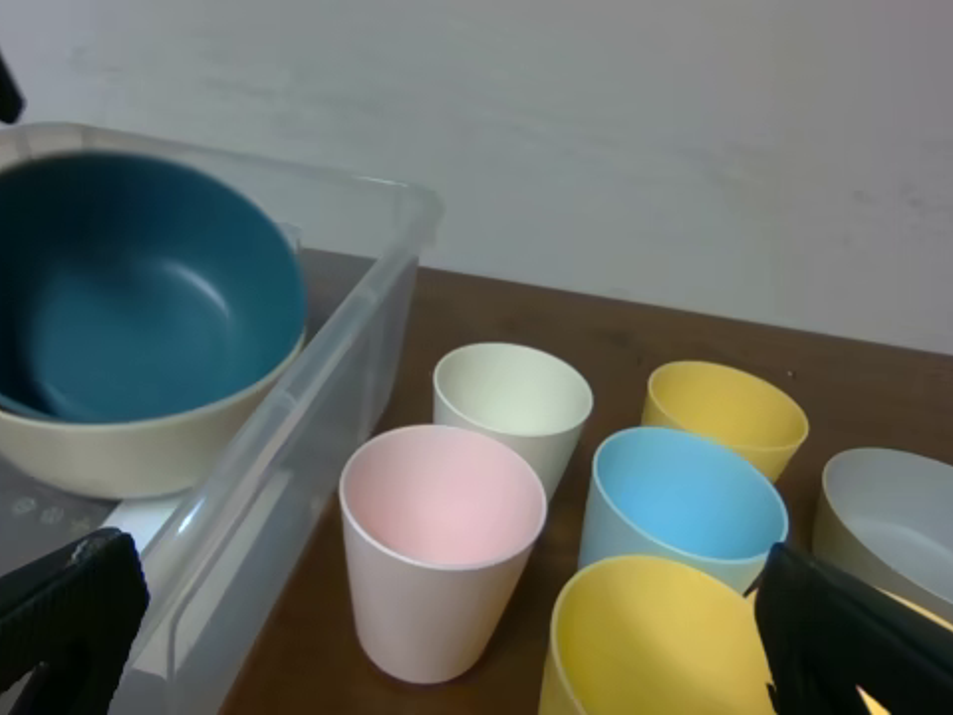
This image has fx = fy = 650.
Is the horizontal gap from the white bowl near [920, 529] to the right edge bigger than half the image width? No
Suppose the camera faces due south. Is the yellow cup near [709, 400] on the west or east side of the pink cup near [443, 505]? West
If a detector's box for the yellow cup near [709, 400] landed squarely on the pink cup near [443, 505], is the box displaced to the right or left of where it belongs? Left
If this photo were rotated a quarter turn anticlockwise, which part would the white bowl near [920, 529] end up in, bottom or top? Top
